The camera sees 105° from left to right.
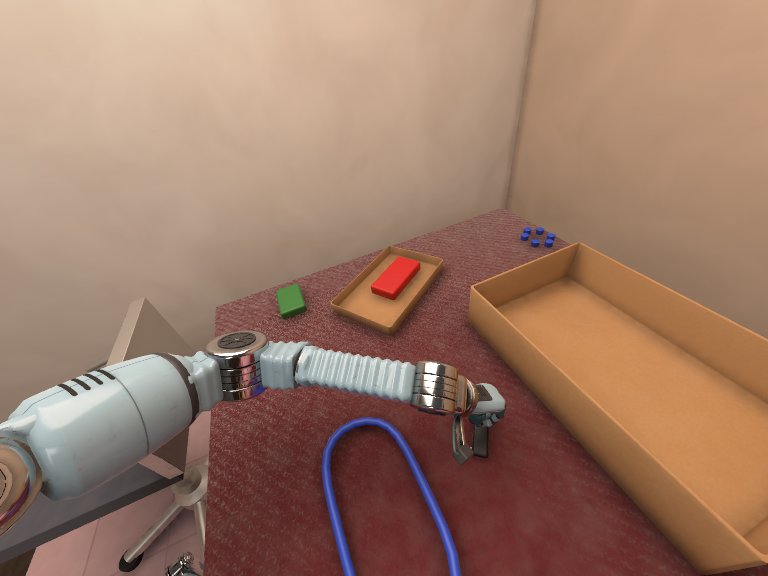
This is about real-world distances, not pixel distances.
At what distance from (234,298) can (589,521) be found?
1.500 meters

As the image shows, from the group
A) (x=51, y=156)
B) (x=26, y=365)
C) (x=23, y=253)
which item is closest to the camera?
(x=51, y=156)

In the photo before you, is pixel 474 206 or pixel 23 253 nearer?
pixel 23 253

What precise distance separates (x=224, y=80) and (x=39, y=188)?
70.1 cm

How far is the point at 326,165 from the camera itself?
127.3cm

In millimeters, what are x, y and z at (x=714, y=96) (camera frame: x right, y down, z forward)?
(970, -562, 859)

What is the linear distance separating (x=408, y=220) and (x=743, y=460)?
137.6cm

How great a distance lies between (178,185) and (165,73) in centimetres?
35.3

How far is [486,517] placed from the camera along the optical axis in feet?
1.618

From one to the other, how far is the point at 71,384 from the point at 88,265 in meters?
1.149

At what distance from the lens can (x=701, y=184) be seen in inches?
37.50

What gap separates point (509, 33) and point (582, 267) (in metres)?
1.122

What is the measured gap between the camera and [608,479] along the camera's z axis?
0.510 m

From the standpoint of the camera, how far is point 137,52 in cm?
87.7

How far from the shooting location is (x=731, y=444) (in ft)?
1.701

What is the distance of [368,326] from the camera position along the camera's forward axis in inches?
33.20

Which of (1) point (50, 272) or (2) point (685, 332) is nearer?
(2) point (685, 332)

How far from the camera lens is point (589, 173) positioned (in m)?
1.275

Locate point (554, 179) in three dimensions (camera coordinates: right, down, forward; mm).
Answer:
(841, -535, 1443)

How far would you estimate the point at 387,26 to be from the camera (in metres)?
1.078

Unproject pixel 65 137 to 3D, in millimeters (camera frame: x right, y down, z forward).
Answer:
(-999, -472, 919)

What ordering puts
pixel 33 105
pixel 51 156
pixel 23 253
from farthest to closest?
pixel 23 253 → pixel 51 156 → pixel 33 105

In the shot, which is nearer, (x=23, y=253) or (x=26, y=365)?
(x=23, y=253)
